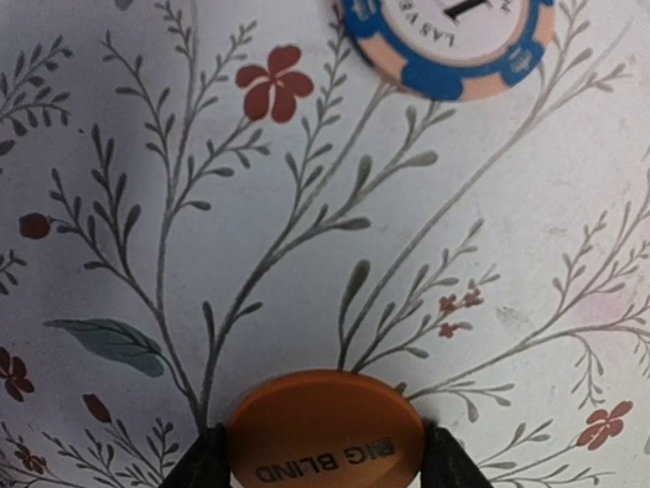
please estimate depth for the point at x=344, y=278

Looks like 8.3 cm.

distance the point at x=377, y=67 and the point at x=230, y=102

approx 2.7 cm

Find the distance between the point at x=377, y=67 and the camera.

About 7.1 cm from the camera.

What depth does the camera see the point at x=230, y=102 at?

It's 7.3 cm away.

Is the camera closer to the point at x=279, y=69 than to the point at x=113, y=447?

Yes.

